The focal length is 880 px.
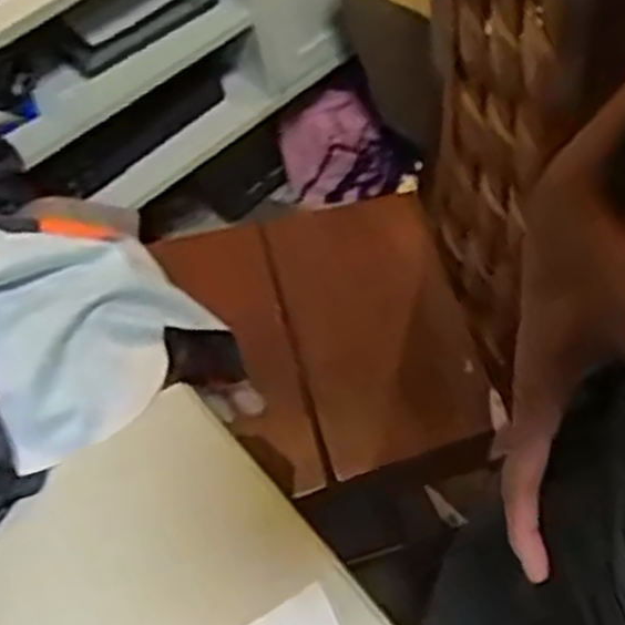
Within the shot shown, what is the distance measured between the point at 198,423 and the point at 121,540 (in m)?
0.10

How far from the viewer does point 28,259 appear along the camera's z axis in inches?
26.24

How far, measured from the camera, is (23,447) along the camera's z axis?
0.65m

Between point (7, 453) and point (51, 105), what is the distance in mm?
686

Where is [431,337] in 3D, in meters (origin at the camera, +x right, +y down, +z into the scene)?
(0.141, 0.033, 1.015)

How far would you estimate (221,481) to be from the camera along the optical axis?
68.8cm

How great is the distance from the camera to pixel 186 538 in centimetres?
67.7

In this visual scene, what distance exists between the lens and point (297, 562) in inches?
26.85

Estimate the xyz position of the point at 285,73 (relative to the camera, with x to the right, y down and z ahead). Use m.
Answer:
(-0.031, -0.374, 1.521)

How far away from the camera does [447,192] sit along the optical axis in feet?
3.70

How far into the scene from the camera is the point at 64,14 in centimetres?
117.8

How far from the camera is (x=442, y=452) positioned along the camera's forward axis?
0.94m

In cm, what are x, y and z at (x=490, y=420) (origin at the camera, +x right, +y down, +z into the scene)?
(19.8, 12.2, 94.4)

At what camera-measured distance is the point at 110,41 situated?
130.2 cm
